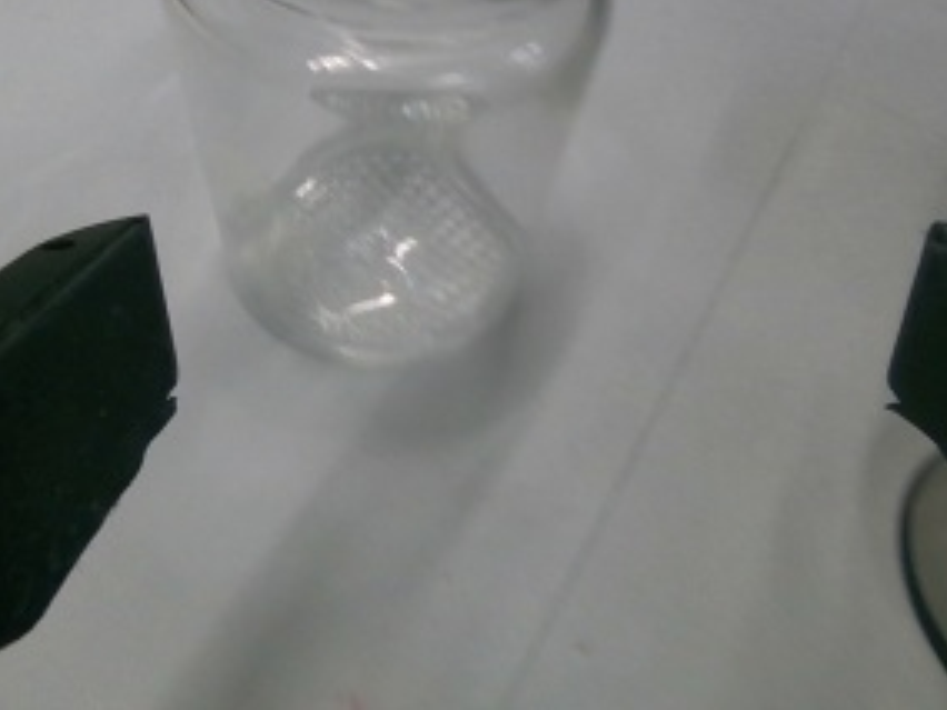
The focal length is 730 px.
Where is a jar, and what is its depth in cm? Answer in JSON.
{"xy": [385, 128], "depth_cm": 21.2}
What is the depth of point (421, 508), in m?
0.153
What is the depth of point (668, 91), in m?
0.244
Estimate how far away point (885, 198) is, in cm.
23.0
